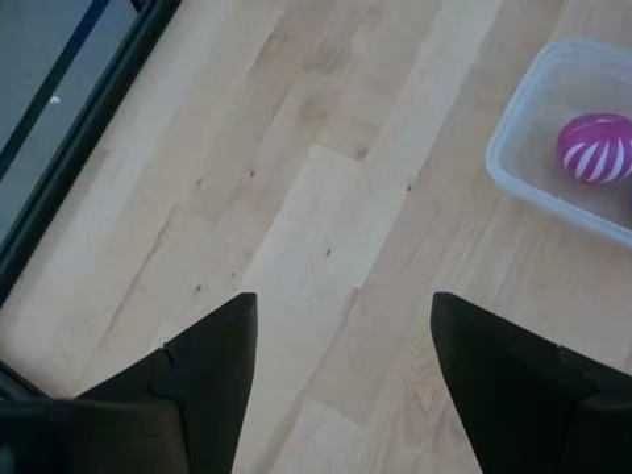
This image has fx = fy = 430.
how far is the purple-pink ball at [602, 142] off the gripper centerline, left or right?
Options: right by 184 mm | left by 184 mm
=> right by 184 mm
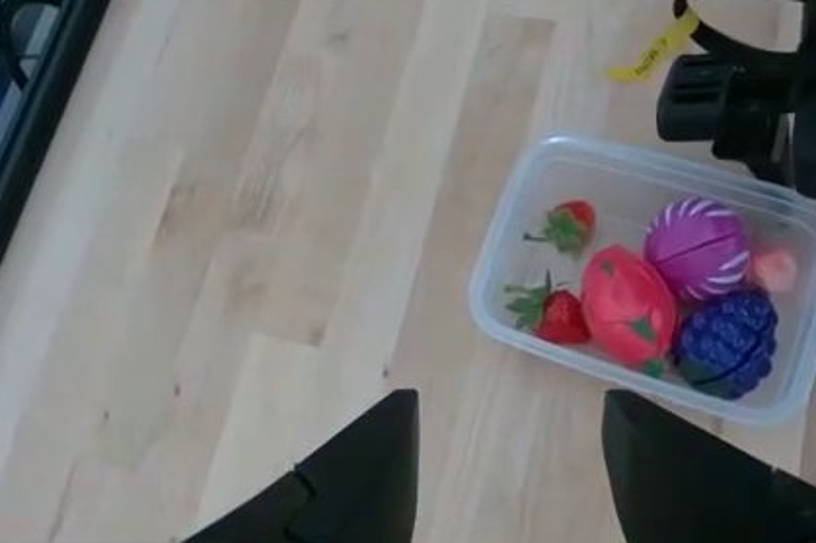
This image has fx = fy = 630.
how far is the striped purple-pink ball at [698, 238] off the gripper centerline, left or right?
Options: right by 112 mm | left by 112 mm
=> right by 112 mm
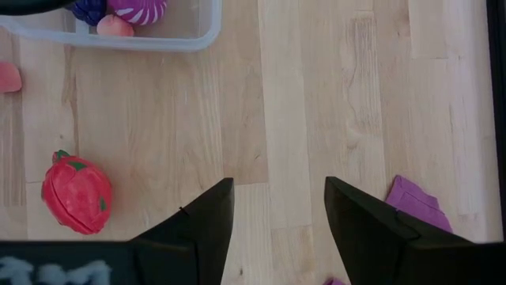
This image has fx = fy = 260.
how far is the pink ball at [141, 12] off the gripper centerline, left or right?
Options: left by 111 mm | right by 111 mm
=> left by 111 mm
